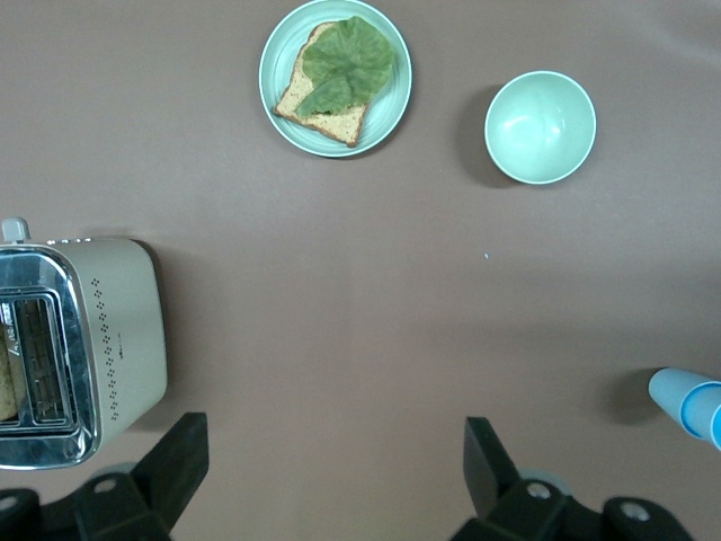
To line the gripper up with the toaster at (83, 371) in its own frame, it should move 29.4 centimetres to the left and 6.8 centimetres down.
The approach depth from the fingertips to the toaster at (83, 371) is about 29.9 centimetres.
